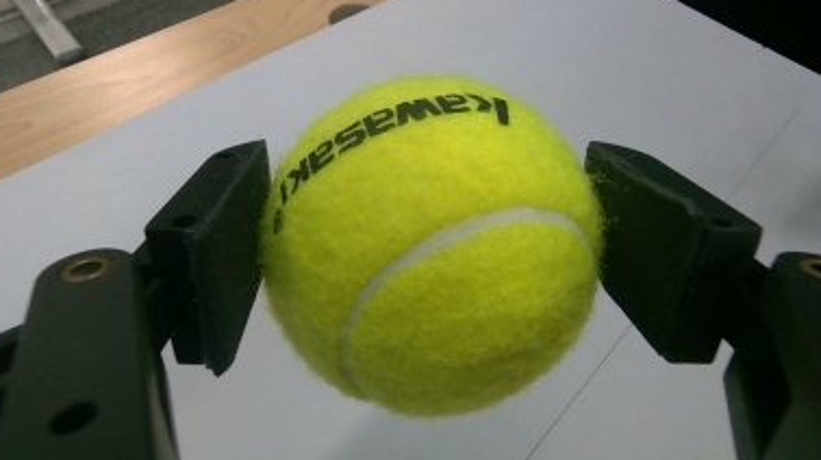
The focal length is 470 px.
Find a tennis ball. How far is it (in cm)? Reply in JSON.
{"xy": [431, 222], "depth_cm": 7.7}
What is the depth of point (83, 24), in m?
1.383
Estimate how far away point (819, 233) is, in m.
0.305
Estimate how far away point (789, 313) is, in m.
0.064
